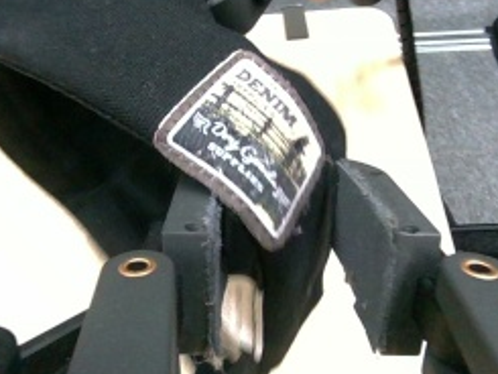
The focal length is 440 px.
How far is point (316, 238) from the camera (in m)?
0.11
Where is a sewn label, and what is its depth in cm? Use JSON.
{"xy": [236, 135], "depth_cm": 11.5}
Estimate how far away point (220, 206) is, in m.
0.09
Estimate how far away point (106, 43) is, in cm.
11.7
